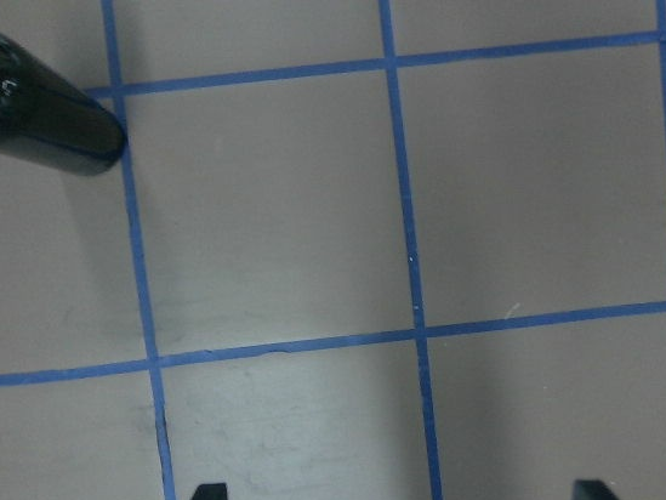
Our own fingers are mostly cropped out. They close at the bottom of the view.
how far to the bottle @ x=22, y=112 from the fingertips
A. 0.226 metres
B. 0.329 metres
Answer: B.
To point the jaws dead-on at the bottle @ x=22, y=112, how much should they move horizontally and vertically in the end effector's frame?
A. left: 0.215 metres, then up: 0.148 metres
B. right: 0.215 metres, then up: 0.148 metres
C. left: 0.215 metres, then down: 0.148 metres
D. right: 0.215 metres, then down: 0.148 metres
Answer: A.
